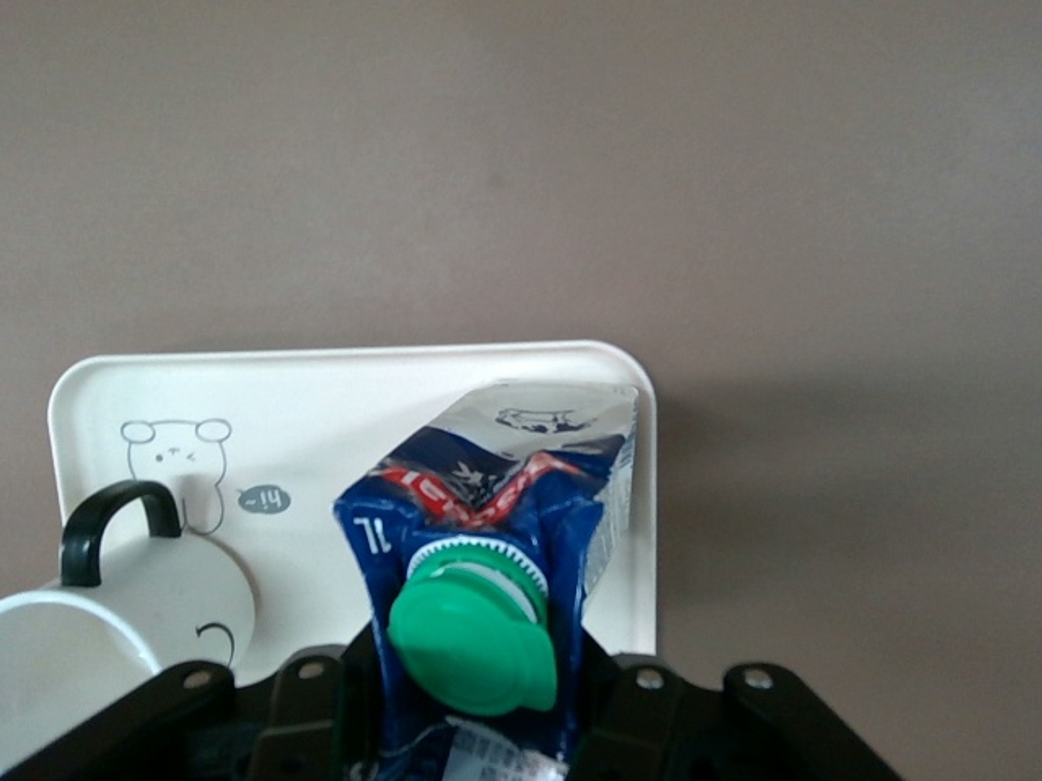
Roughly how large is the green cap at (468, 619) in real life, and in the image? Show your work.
True span: about 2.9 cm
Opposite edges: (460, 537), (478, 715)
Apparent span = sqrt((478 - 460)^2 + (715 - 537)^2) = 179 px
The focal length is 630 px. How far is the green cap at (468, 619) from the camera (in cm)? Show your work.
Depth = focal length * true span / apparent span = 630 * 2.9 / 179 = 10.2 cm
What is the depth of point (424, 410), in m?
0.322
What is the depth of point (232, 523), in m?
0.342
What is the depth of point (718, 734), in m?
0.098
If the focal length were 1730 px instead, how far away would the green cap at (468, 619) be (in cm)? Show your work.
Depth = focal length * true span / apparent span = 1730 * 2.9 / 179 = 28.0 cm
